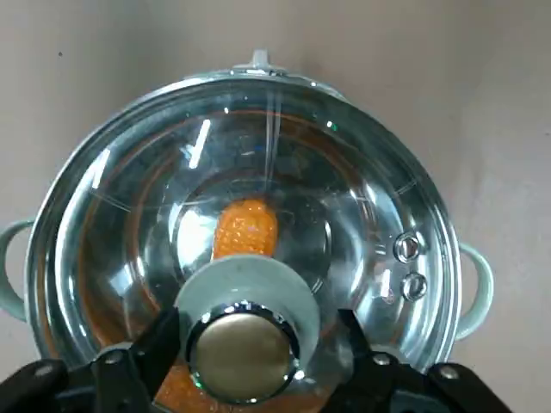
<question>If the robot moves its gripper to the right, does the gripper move away from the lid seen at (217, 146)? True or false?</question>
<answer>True.</answer>
<question>Which direction should the gripper move sideways to line up with the orange corn?</question>
<answer>Left.</answer>
<question>Looking at this image, if the gripper moves 9.6 centimeters forward, will the fingertips travel beyond the orange corn? True or false?</question>
<answer>True.</answer>
<question>I need the image direction: is the lid up or down from the orange corn in this shot?</question>
<answer>Up.</answer>
<question>Advancing 2 centimeters: do the gripper fingertips pass the lid? True or false?</question>
<answer>False.</answer>
